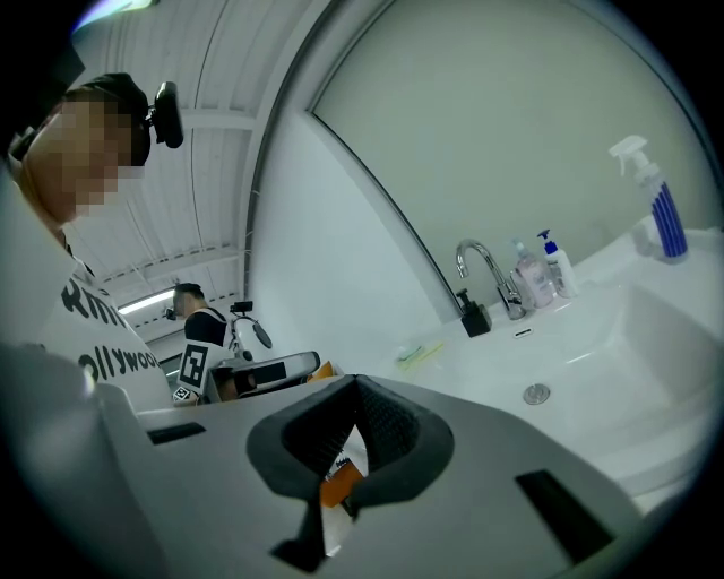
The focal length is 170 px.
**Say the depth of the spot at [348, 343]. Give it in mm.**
1092 mm

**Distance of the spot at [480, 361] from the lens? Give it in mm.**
361 mm

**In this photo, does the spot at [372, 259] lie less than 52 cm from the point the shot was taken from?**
no

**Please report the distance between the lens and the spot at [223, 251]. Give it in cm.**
220 cm

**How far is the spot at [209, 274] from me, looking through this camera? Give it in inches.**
100 in

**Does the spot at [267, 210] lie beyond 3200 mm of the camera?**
no

